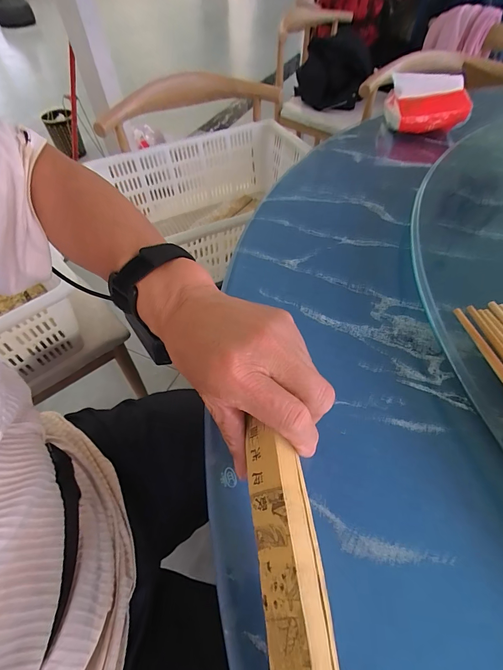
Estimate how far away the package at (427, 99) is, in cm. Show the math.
Opposite edges: (384, 103), (472, 103)
True span ≈ 14.5 cm
Apparent span = 472 − 384 = 88 px
Focal length ≈ 340 px
Depth = focal length × true span ÷ apparent span = 340 × 14.5 ÷ 88 = 56.0 cm
